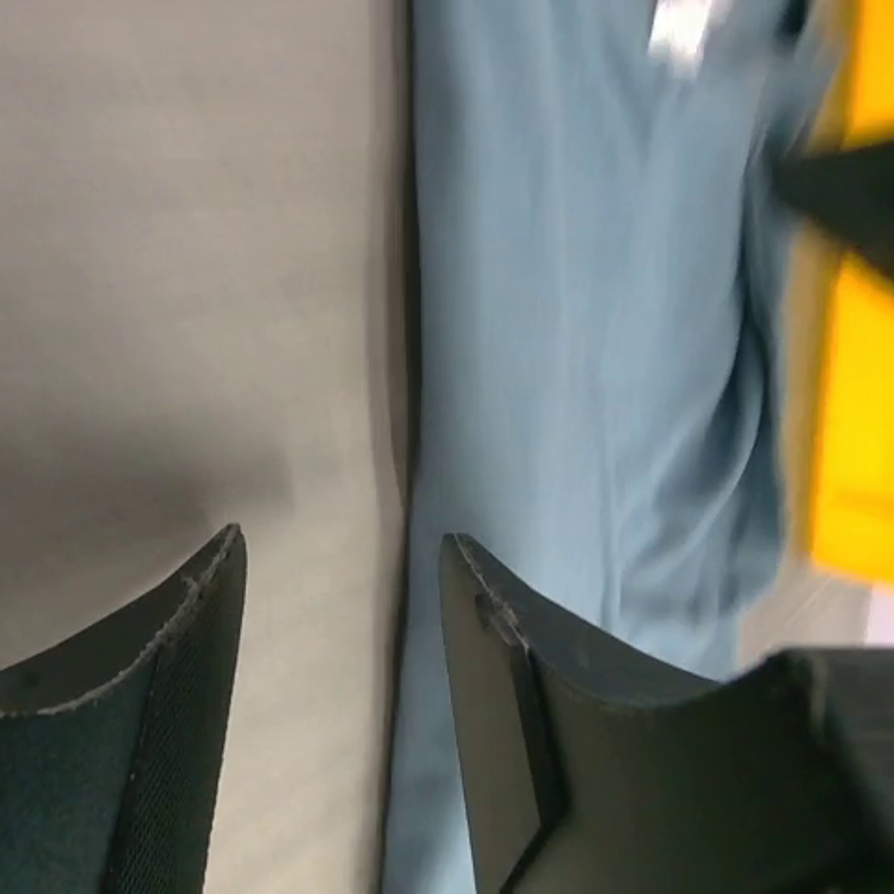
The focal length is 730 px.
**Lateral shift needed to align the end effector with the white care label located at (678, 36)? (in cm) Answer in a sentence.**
The left/right gap between the gripper fingers and the white care label located at (678, 36) measures 10.6 cm to the right.

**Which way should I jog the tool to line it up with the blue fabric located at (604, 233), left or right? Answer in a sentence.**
To line up with the blue fabric located at (604, 233), the gripper must shift right.

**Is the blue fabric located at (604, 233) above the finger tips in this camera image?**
Yes.

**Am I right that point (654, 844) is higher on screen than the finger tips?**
No.

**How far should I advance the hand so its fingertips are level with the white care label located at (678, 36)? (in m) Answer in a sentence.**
Along where the gripper points, the separation between its tips and the white care label located at (678, 36) is 0.168 m.

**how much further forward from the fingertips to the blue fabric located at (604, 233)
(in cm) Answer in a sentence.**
The remaining forward travel before the fingers are even with the blue fabric located at (604, 233) is 11.0 cm.

